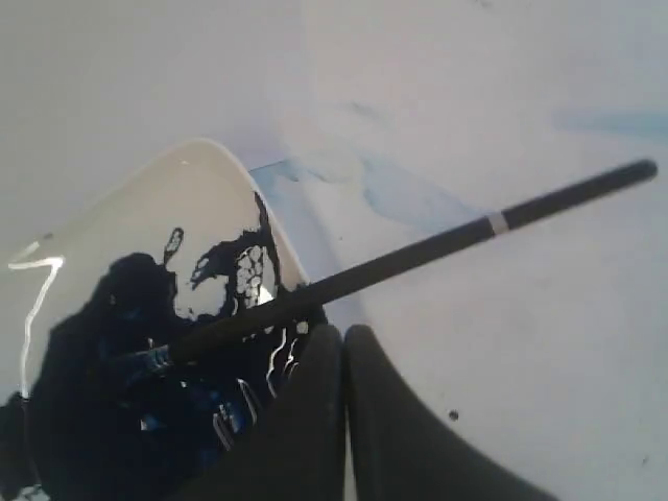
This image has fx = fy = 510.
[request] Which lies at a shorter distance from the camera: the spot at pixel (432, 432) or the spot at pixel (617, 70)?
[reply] Of the spot at pixel (617, 70) and the spot at pixel (432, 432), the one nearer the lens is the spot at pixel (432, 432).
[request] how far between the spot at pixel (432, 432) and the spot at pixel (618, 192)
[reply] The 3D distance between the spot at pixel (432, 432) and the spot at pixel (618, 192) comes to 7.9in.
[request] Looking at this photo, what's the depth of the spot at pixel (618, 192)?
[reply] Measured from the camera, the spot at pixel (618, 192) is 9.2in away.
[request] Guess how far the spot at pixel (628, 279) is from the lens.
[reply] By my estimate, the spot at pixel (628, 279) is 8.8in from the camera.
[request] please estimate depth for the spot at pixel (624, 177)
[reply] Seen from the camera, the spot at pixel (624, 177) lies at a depth of 9.2in.
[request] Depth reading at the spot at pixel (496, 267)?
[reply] The spot at pixel (496, 267) has a depth from the camera of 9.7in.
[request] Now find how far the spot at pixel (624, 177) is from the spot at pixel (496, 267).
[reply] The spot at pixel (496, 267) and the spot at pixel (624, 177) sit about 2.7in from each other.
